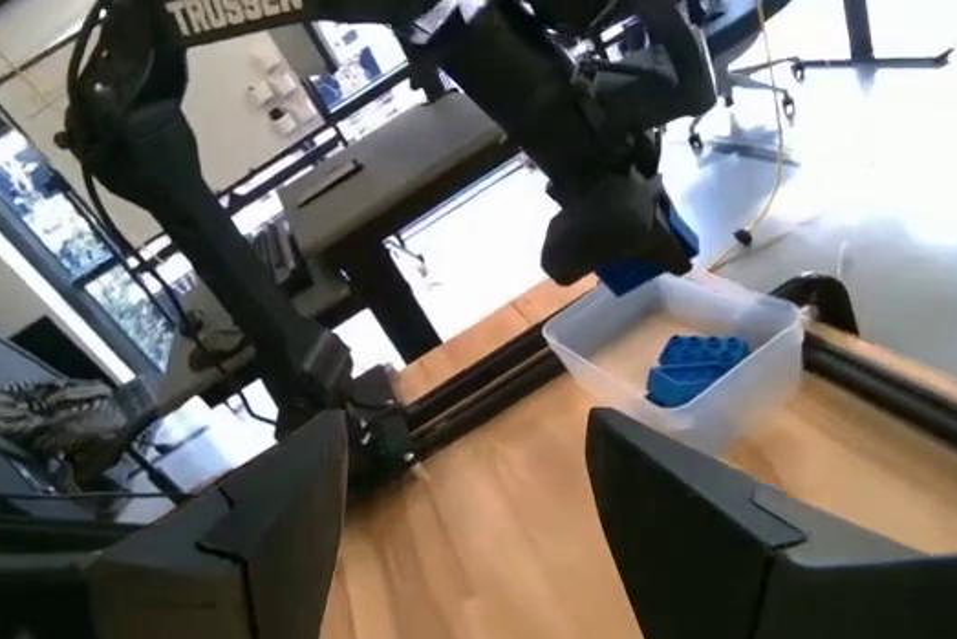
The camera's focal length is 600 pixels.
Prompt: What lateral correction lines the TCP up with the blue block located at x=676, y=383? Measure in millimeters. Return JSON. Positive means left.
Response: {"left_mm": -193}

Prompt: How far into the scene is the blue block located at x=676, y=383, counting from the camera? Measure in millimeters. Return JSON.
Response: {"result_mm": 470}

